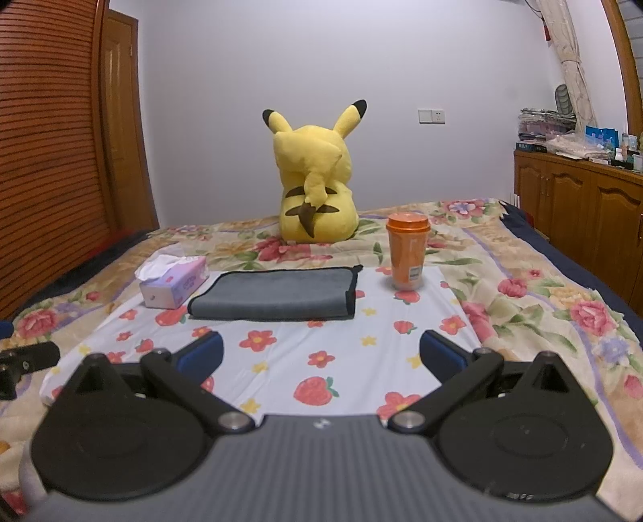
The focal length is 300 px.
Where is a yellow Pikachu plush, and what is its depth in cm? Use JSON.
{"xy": [311, 154], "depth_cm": 76.1}
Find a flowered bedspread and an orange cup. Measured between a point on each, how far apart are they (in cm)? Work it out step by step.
Flowered bedspread: at (521, 307), depth: about 46.2 cm
Orange cup: at (407, 229), depth: about 49.0 cm
Offset across the image: about 26.6 cm
Depth offset = 49.0 - 46.2 = 2.8 cm
Total distance = sqrt(offset across the image^2 + depth offset^2) = sqrt(26.6^2 + 2.8^2) = 26.7 cm
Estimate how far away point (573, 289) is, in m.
0.47
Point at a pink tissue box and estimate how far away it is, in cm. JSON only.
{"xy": [168, 290], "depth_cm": 51.7}
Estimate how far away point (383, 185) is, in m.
1.77
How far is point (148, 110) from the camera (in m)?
1.65
